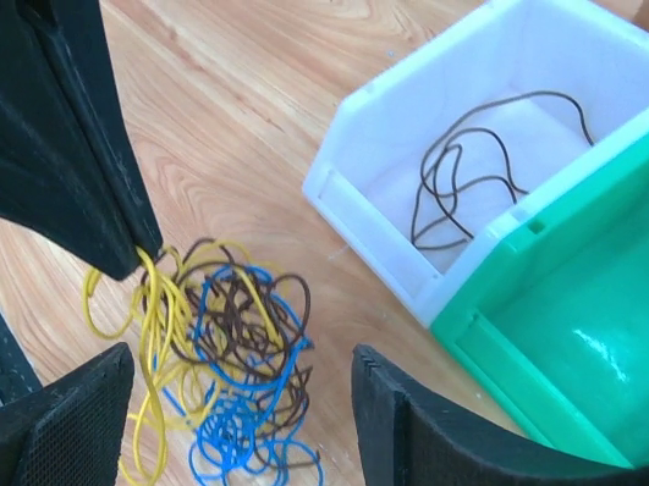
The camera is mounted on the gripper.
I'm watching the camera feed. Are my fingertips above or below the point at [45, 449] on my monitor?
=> above
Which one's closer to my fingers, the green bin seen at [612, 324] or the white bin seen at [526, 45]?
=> the green bin
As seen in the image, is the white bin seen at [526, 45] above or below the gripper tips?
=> above
